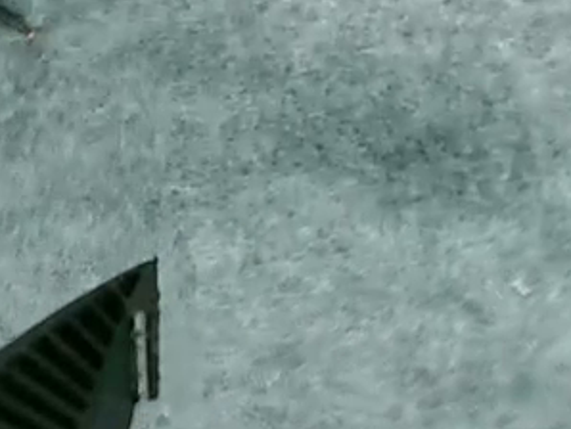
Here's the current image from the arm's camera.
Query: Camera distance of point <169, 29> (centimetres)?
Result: approx. 17.0cm
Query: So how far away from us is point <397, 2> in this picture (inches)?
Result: approx. 6.2in
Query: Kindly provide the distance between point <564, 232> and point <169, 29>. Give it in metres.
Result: approx. 0.082m
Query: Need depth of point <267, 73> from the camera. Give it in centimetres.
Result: approx. 16.6cm
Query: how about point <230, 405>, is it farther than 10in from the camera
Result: no
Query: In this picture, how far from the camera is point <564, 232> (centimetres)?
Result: approx. 15.5cm
